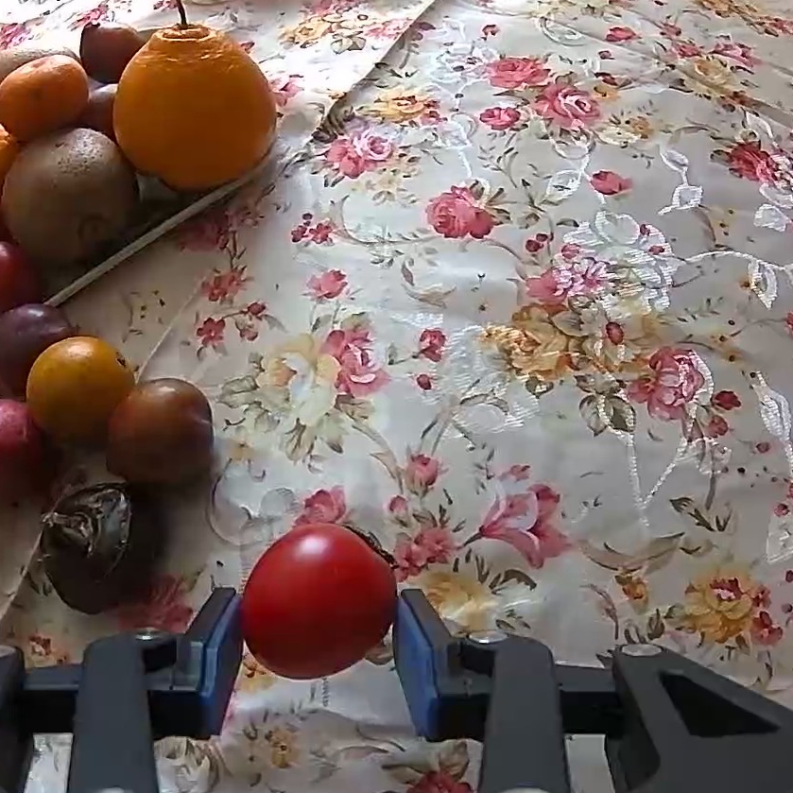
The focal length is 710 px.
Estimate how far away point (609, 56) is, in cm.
26.2
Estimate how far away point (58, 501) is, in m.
0.233
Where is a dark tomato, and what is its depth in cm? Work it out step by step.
Pixel: (318, 599)
Endpoints: (265, 552), (365, 653)
Apparent size = √((365 − 265)² + (653 − 552)²) = 142 px
Real size ≈ 2.7 cm
Distance = focal length × real size / apparent size = 710 × 2.7 / 142 = 13.5 cm
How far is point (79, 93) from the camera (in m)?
0.258
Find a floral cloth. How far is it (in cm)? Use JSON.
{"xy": [633, 280], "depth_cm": 21.4}
